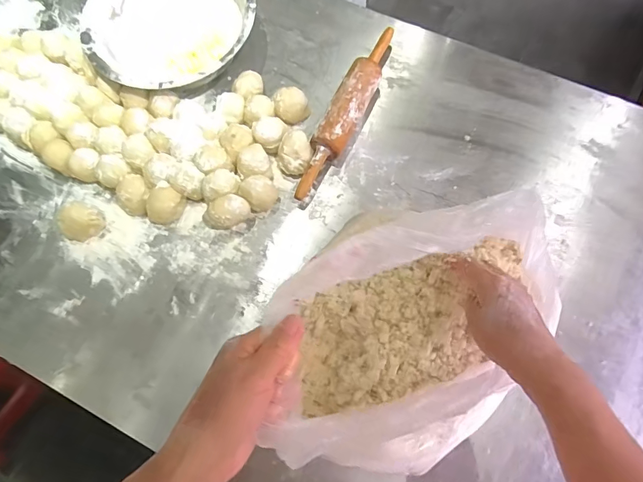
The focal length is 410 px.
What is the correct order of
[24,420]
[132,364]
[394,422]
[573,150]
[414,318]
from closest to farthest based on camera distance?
[394,422] < [414,318] < [132,364] < [573,150] < [24,420]

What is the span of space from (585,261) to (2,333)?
0.872 m

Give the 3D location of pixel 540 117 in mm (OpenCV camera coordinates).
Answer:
(362, -205, 683)

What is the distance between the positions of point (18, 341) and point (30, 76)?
0.443 meters

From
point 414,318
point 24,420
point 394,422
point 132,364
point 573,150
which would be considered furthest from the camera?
point 24,420

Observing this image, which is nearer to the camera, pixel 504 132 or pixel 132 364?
pixel 132 364

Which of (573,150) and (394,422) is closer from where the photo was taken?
(394,422)

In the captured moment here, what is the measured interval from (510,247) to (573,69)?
143.9 centimetres

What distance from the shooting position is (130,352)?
59.1 cm

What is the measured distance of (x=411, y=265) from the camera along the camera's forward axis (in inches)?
20.21

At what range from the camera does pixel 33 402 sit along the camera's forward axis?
1258 mm

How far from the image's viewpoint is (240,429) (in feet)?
0.969

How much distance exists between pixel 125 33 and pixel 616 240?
85.9 cm

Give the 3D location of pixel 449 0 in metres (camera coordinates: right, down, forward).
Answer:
(0.553, -1.040, 1.781)

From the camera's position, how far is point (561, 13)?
1680 mm

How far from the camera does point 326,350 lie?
511mm

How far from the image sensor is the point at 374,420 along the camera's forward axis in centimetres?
34.0

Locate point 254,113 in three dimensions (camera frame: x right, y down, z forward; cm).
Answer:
(-10.5, -20.0, 64.9)

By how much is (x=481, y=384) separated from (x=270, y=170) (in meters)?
0.439

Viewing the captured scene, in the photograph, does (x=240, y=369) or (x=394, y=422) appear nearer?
(x=240, y=369)

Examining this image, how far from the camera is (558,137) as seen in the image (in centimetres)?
67.4

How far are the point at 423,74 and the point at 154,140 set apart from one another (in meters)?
0.464

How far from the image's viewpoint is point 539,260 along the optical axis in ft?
1.488
